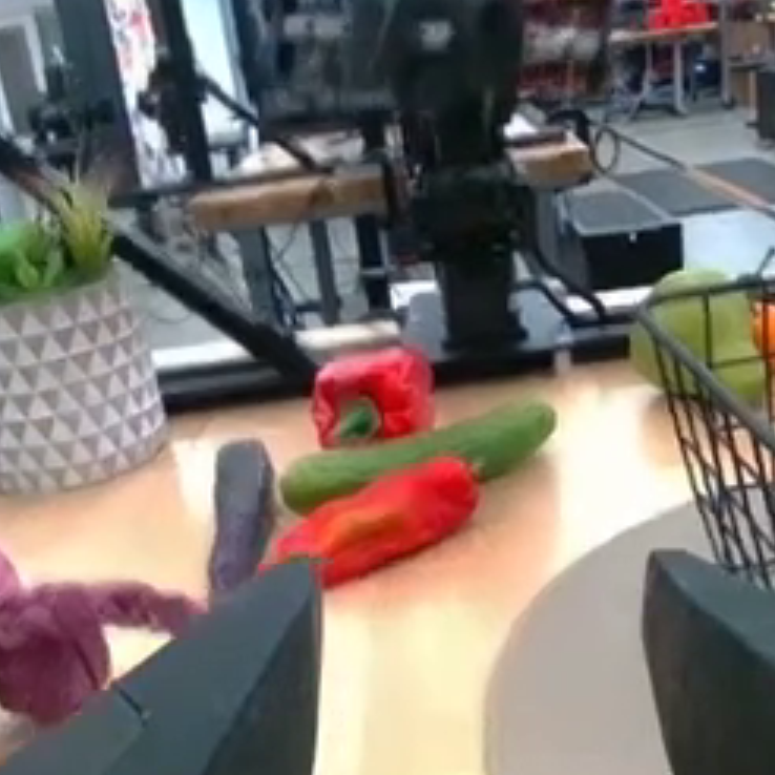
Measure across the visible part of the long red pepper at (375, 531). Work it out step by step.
Actual size ≈ 3.7 cm
Endpoints: (357, 492), (389, 561)
Apparent size = √((389 − 357)² + (561 − 492)²) = 76 px
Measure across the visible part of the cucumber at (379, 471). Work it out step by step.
Actual size ≈ 15.8 cm
Endpoints: (281, 496), (554, 429)
Apparent size = √((554 − 281)² + (496 − 429)²) = 281 px
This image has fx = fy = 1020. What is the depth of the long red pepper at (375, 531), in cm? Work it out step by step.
Depth = focal length × actual size / apparent size = 1020 × 3.7 / 76 = 49.7 cm
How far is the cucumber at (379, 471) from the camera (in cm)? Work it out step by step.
Depth = focal length × actual size / apparent size = 1020 × 15.8 / 281 = 57.4 cm
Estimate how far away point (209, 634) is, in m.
0.083
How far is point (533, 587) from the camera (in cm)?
45.0
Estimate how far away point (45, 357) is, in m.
0.630
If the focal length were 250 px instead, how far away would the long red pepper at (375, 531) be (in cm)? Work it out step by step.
Depth = focal length × actual size / apparent size = 250 × 3.7 / 76 = 12.2 cm
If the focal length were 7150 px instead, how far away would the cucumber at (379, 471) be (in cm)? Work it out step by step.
Depth = focal length × actual size / apparent size = 7150 × 15.8 / 281 = 402.0 cm
